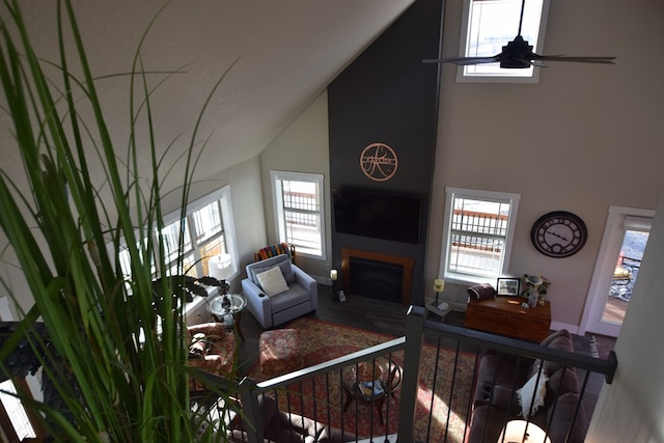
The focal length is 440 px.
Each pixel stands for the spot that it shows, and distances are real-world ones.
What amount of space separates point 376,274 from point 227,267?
2.24 metres

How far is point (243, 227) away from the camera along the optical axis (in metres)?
6.82

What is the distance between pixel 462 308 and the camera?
6.50 metres

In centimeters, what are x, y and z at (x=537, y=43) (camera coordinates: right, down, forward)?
(231, -200, 488)

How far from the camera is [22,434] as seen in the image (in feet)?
11.9

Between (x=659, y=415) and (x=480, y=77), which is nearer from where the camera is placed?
(x=659, y=415)

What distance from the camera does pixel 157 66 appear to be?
2.69 m

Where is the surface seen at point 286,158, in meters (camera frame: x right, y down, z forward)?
(-0.70, -0.98, 6.74)

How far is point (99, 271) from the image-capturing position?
774 mm

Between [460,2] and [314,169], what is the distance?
2.92m

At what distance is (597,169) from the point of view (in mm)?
5156

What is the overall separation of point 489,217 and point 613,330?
7.25ft

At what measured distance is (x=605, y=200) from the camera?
523 centimetres

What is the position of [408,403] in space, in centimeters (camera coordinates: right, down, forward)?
(37, 89, 214)

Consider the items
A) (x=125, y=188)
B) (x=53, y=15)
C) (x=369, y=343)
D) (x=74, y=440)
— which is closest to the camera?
(x=74, y=440)

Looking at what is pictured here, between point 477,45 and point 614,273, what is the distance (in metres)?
3.38

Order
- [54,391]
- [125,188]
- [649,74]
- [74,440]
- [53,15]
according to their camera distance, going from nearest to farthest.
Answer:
[74,440], [54,391], [53,15], [125,188], [649,74]

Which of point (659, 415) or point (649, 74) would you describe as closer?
point (659, 415)

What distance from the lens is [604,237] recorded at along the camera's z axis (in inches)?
210

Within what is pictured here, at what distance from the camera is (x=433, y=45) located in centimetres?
519

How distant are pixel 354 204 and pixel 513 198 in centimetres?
213

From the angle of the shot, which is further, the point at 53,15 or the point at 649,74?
the point at 649,74

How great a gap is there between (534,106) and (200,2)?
419cm
